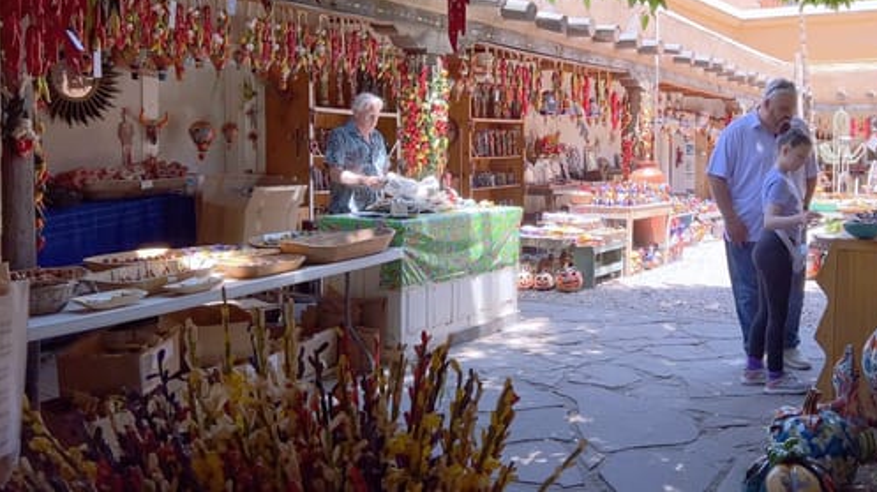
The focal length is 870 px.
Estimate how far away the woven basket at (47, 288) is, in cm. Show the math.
Opposite edges: (11, 279), (83, 270)
Physical span: about 27.1 cm
Apparent span = sqrt((83 - 11)^2 + (279 - 270)^2) = 73 px
Distance = focal length * physical span / apparent span = 870 * 27.1 / 73 = 323.0 cm
